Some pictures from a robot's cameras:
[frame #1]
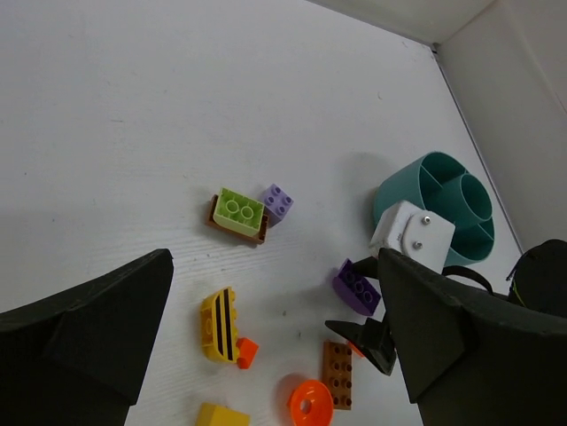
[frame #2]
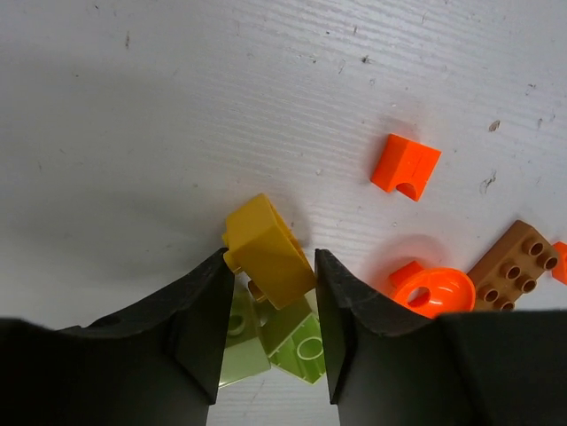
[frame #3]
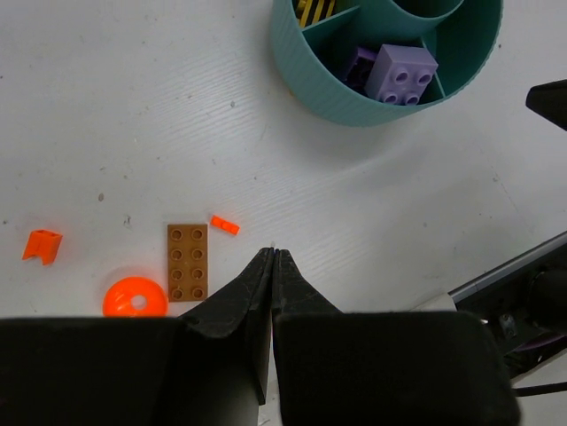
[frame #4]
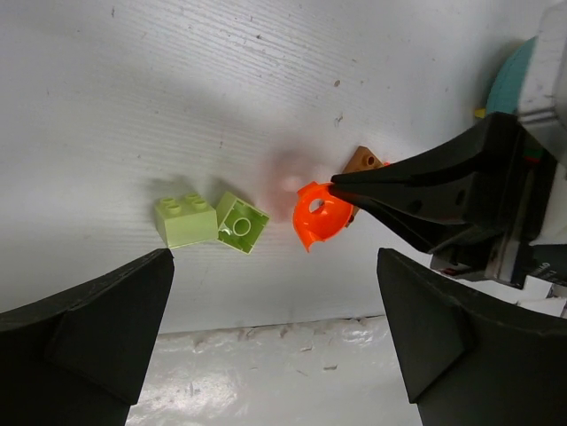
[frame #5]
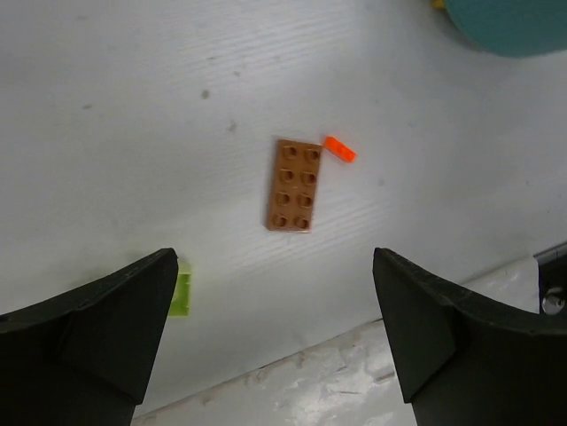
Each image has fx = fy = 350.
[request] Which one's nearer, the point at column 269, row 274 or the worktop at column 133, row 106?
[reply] the worktop at column 133, row 106
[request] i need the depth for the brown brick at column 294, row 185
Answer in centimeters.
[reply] 24.1 cm
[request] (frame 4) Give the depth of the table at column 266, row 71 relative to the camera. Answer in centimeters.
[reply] 23.2 cm
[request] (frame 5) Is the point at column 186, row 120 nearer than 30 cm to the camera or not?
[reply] yes
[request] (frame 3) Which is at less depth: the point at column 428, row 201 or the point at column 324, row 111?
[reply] the point at column 324, row 111
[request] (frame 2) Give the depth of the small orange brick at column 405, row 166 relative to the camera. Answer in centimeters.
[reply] 13.7 cm
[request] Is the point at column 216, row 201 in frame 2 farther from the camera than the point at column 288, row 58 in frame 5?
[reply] no
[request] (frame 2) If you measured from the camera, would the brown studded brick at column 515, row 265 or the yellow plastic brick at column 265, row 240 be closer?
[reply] the yellow plastic brick
